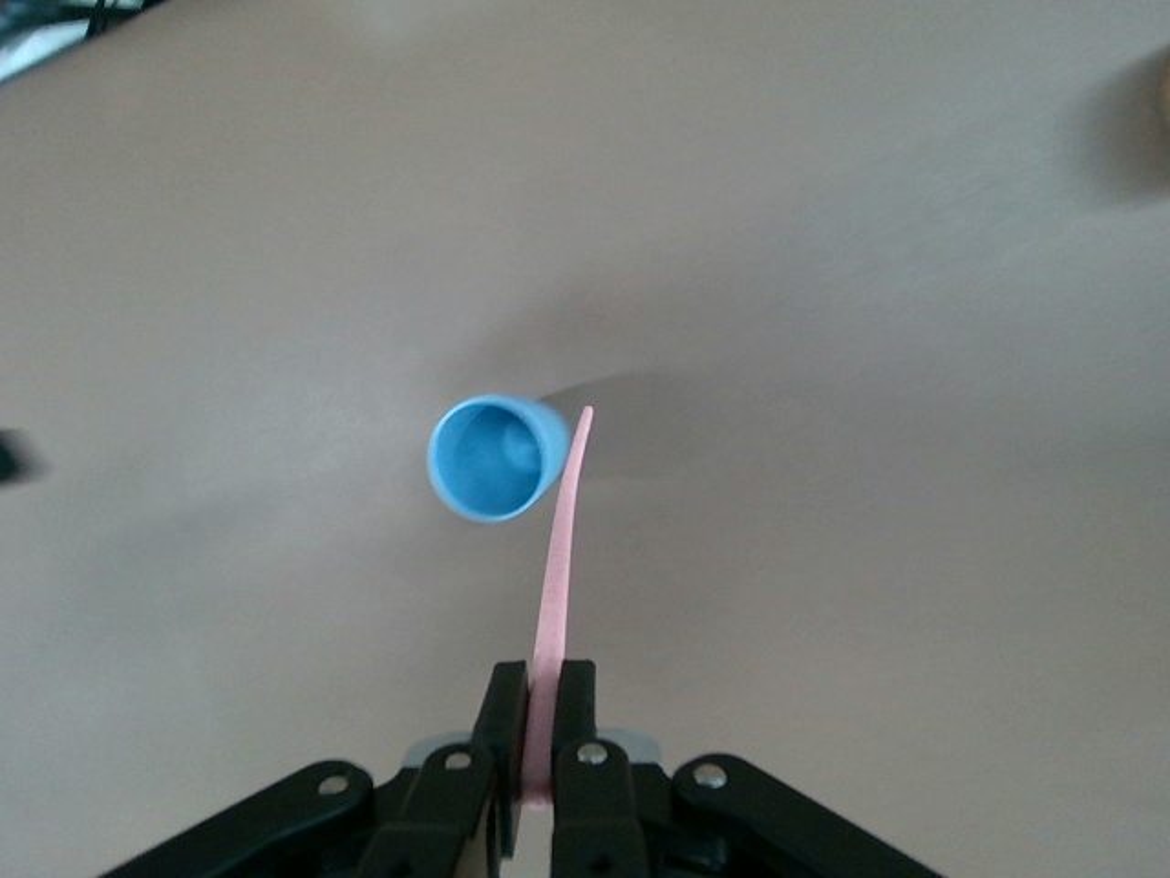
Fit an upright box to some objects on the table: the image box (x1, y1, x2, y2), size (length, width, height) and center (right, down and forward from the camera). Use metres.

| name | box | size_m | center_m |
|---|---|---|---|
| blue cup | [428, 395, 570, 523] | [0.084, 0.078, 0.096] | [-0.051, 0.004, 0.493] |

